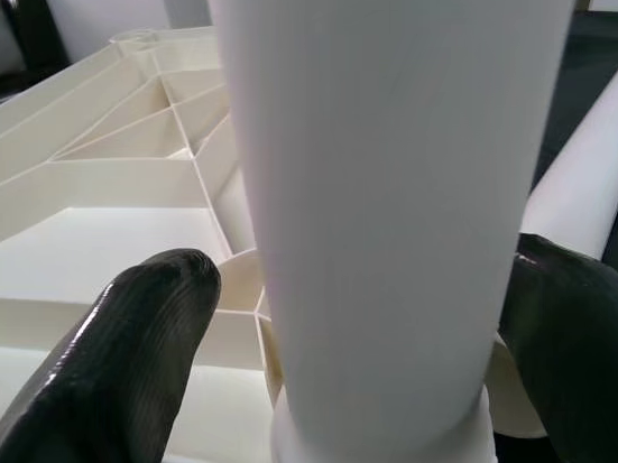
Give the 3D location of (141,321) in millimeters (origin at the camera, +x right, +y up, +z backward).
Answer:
(-25, -13, -66)

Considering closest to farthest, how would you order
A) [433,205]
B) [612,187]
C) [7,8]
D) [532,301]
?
1. [433,205]
2. [532,301]
3. [612,187]
4. [7,8]

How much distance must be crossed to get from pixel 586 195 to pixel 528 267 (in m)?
0.13

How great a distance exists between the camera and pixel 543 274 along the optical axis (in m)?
0.08

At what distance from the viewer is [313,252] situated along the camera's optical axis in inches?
2.32

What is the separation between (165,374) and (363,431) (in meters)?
0.03

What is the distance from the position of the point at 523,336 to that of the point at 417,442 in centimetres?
2.5

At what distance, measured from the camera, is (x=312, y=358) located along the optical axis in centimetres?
6.9

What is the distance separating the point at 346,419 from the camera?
0.07 metres

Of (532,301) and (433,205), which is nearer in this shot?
(433,205)

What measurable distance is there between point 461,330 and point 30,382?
60 millimetres

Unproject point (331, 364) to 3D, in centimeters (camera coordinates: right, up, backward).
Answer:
(0.3, -2.0, -6.8)

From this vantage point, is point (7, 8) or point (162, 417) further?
point (7, 8)

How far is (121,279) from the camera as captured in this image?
0.243ft

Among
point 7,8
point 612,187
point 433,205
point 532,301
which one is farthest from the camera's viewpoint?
point 7,8

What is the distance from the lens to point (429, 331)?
2.49 inches

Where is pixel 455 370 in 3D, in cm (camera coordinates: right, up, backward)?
(2.3, -2.2, -7.0)

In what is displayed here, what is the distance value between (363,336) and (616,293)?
0.04m

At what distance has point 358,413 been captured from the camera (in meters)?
0.07

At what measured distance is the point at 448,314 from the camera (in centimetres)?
6.3

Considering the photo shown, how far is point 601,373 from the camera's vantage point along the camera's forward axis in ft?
0.21
